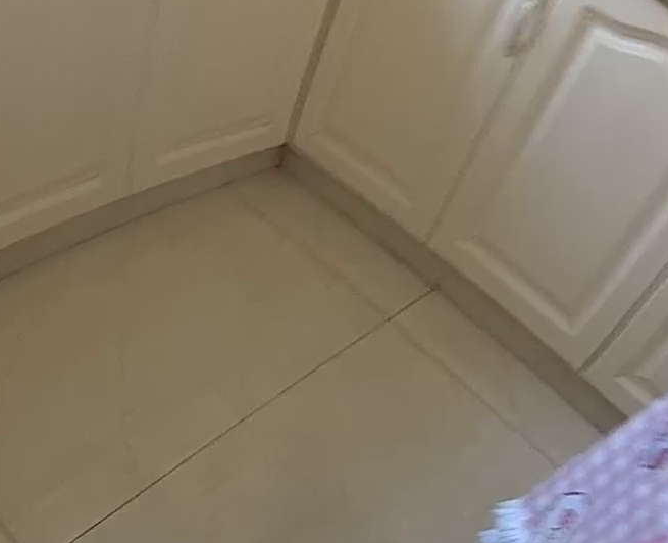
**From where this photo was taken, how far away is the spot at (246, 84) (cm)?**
122.1 centimetres

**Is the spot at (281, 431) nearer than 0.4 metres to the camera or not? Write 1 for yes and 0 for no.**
0

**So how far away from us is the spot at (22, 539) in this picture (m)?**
0.710 metres

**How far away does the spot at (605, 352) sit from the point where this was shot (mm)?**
1119 millimetres

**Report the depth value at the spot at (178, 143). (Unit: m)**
1.187 metres

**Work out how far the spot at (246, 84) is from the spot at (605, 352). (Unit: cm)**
87.1 centimetres

